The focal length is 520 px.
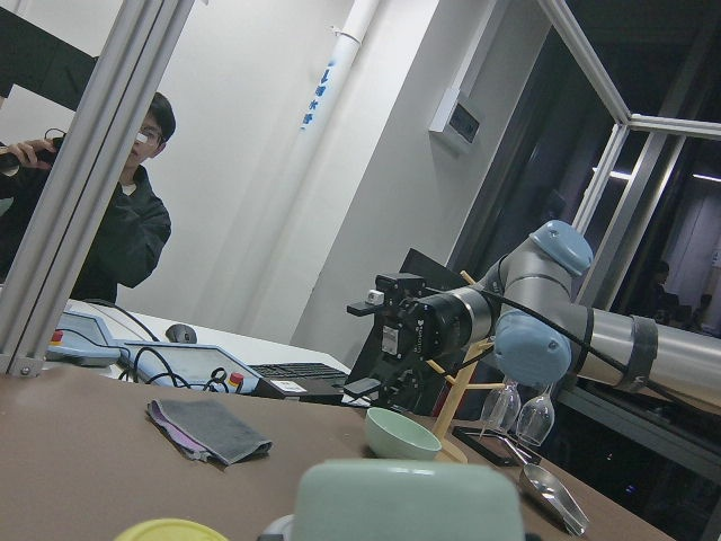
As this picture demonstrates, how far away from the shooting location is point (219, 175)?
286.2cm

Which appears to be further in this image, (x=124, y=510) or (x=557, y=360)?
(x=557, y=360)

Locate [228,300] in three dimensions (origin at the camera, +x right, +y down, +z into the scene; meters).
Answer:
(-0.714, 0.144, 2.817)

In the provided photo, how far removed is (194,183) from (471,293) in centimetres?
239.0

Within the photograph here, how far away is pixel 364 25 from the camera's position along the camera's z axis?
9.027ft

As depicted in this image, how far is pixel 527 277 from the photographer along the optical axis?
2.101 ft

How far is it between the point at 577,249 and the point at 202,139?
2451 millimetres

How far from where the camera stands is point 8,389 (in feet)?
1.860

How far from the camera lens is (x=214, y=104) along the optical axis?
272.2 cm

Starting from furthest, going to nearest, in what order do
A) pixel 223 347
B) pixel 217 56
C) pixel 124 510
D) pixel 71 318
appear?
pixel 217 56, pixel 223 347, pixel 71 318, pixel 124 510

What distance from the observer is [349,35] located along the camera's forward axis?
8.951 ft

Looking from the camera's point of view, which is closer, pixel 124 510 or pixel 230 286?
pixel 124 510

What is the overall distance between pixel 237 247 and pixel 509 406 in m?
2.051

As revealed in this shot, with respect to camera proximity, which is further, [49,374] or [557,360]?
[49,374]

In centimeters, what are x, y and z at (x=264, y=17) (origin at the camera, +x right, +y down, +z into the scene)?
(-50.7, -134.2, 274.3)

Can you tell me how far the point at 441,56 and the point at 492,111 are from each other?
59.7 cm

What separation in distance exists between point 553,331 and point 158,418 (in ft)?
1.564

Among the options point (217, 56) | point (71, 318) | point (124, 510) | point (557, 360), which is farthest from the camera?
point (217, 56)

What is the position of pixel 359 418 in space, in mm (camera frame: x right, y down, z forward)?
(-2, 278, 1006)

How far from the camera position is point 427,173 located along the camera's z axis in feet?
9.613

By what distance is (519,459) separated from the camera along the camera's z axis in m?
1.172

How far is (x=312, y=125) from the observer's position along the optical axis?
8.973 feet

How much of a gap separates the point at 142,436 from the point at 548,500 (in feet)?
2.255
